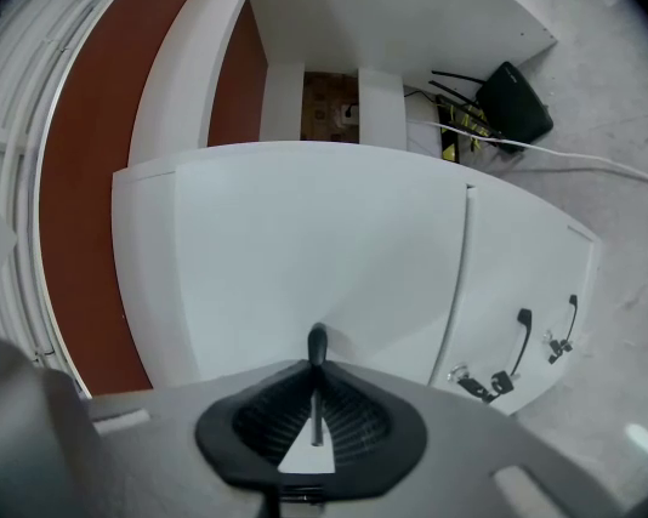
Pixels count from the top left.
Between point (200, 126) and point (456, 125), what's closest to the camera? -> Point (200, 126) is nearer.
Between point (170, 152) and point (313, 111), what's closest to the camera? -> Point (170, 152) is nearer.
Between point (188, 123) and point (302, 394), what's closest to the camera? -> Point (302, 394) is nearer.
